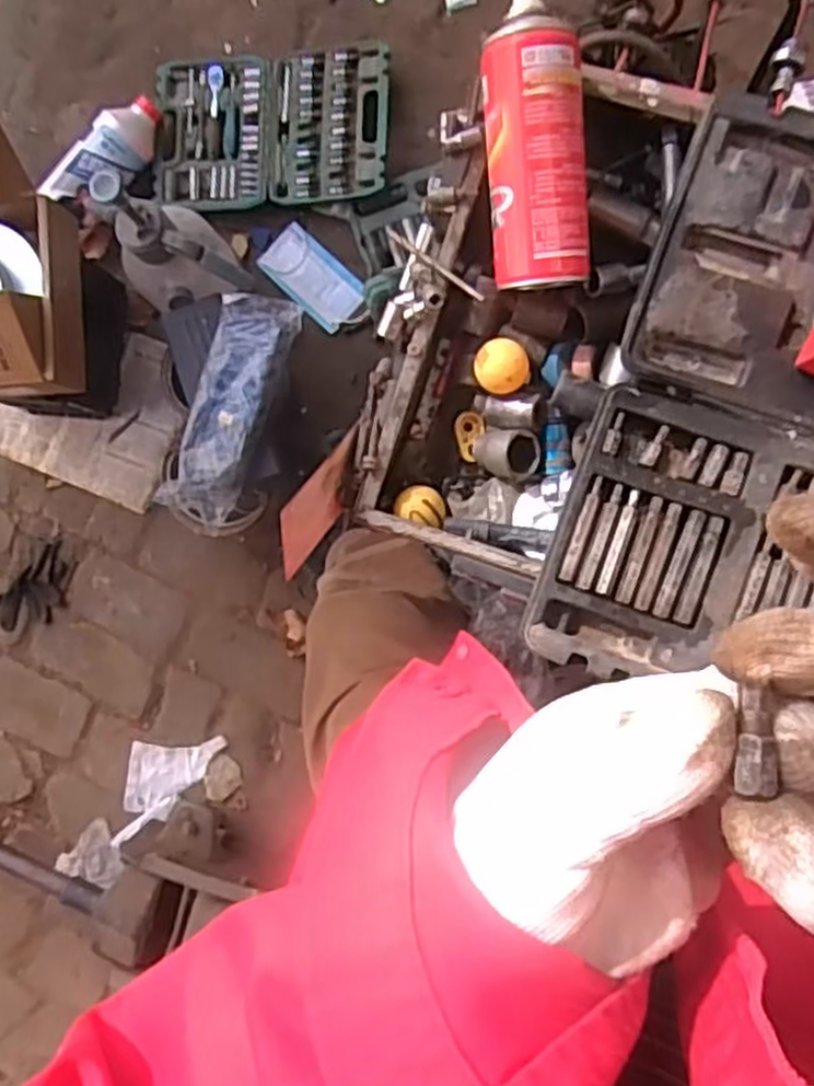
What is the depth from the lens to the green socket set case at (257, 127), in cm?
133.8
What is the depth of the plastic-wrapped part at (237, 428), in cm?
114.2
